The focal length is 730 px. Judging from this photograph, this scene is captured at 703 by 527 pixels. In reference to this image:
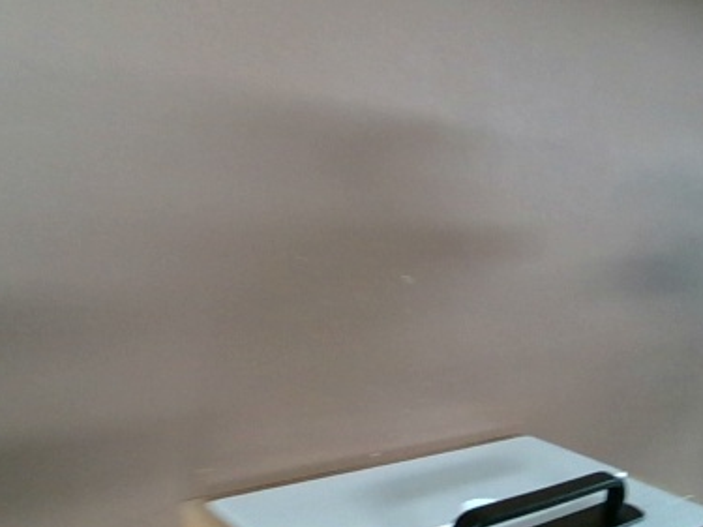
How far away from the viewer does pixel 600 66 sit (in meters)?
0.683

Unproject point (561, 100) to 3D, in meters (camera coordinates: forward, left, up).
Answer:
(0.654, -0.185, 0.144)

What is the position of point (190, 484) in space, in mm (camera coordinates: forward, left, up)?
(465, 105, -144)

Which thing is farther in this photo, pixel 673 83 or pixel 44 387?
pixel 673 83

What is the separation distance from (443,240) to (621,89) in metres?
0.269

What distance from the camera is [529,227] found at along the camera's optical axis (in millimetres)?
651

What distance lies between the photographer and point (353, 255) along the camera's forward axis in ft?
1.729

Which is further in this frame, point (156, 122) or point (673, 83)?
point (673, 83)

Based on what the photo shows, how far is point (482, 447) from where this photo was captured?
2.073ft

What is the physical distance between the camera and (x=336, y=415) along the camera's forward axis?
0.538m

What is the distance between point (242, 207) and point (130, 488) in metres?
0.188

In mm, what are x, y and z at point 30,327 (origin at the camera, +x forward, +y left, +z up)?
(389, 175, -35)

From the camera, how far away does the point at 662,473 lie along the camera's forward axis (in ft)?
2.910

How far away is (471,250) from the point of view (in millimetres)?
607

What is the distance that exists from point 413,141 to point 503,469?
267 mm

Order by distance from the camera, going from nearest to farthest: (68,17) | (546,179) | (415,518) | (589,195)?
(68,17) → (415,518) → (546,179) → (589,195)

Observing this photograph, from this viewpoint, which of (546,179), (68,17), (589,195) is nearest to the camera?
(68,17)

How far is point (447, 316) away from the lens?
23.60 inches

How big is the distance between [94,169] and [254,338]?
152 millimetres

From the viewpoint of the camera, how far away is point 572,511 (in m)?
0.495

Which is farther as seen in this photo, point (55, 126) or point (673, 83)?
point (673, 83)

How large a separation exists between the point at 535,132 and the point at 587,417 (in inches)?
12.28

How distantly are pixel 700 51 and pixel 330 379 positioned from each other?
56.1 cm
